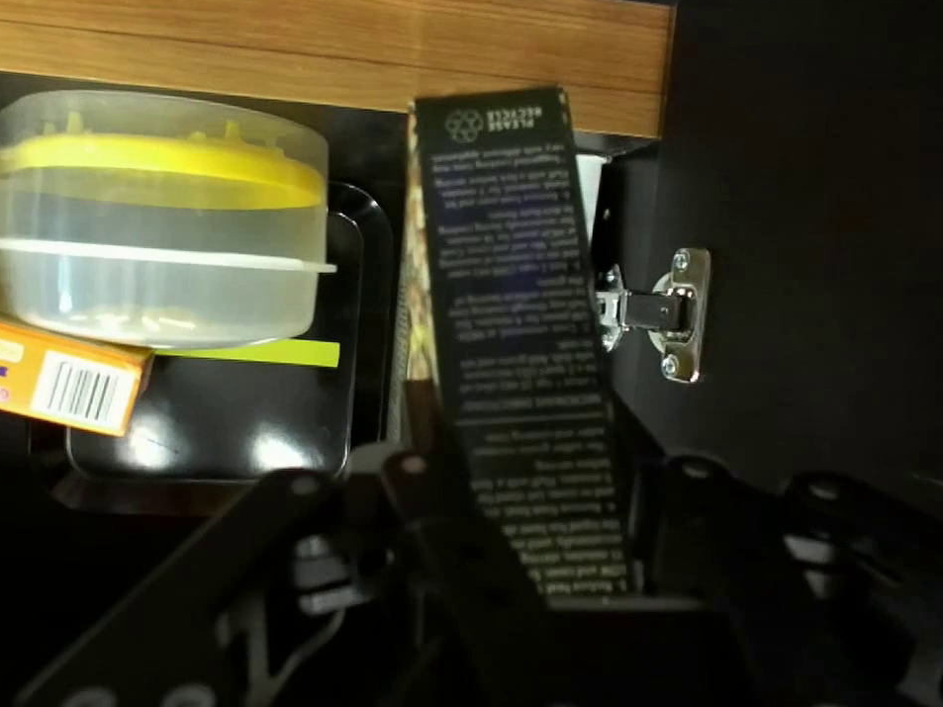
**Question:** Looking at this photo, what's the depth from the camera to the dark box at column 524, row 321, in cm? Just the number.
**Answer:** 14.1

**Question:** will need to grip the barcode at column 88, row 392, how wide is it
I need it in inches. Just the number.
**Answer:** 1.1

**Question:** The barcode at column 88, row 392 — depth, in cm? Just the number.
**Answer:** 34.8

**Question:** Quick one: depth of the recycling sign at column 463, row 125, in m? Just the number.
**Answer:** 0.152

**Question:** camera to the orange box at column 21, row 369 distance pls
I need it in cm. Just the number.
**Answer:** 33.9

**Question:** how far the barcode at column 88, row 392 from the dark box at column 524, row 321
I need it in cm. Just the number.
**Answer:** 26.8

